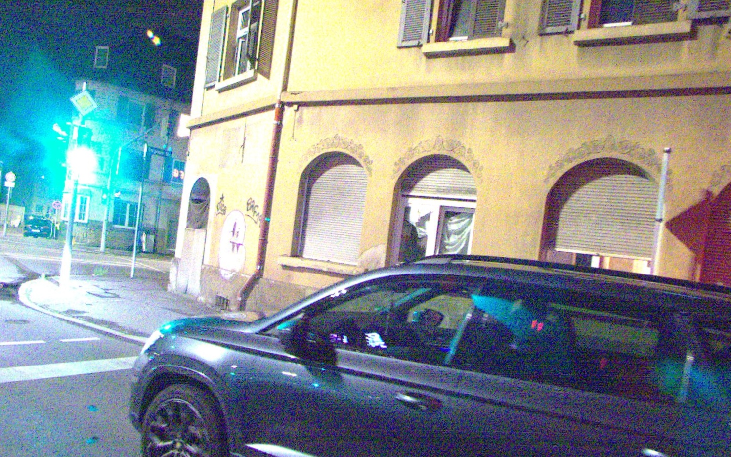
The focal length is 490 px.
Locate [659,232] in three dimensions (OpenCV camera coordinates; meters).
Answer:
(3.37, 0.05, 5.73)

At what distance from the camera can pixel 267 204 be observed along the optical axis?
28.3 ft

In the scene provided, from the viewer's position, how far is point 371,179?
7.90 metres

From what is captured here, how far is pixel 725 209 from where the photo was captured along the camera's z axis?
239 inches

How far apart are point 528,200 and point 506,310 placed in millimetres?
4959

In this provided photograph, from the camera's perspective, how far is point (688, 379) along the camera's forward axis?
107 inches

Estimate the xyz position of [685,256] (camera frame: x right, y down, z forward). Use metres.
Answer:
(3.84, 0.33, 6.01)

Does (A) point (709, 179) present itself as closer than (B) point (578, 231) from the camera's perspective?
Yes

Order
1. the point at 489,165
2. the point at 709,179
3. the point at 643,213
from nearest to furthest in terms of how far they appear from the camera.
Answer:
the point at 709,179 < the point at 643,213 < the point at 489,165

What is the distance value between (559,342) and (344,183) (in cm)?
645

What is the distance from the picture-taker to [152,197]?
31451mm

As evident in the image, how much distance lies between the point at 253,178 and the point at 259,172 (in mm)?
264

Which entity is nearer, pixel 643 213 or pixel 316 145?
pixel 643 213

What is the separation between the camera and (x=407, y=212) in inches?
325

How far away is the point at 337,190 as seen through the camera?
8.45 metres

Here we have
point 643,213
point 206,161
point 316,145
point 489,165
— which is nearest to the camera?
point 643,213

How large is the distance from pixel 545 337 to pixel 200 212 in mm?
10027

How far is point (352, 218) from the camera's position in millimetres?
8246

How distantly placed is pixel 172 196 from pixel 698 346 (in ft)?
109

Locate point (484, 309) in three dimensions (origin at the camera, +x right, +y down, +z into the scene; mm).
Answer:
(545, 359, 2249)

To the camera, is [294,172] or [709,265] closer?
[709,265]

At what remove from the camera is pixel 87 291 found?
10578 mm

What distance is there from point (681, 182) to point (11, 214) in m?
73.1
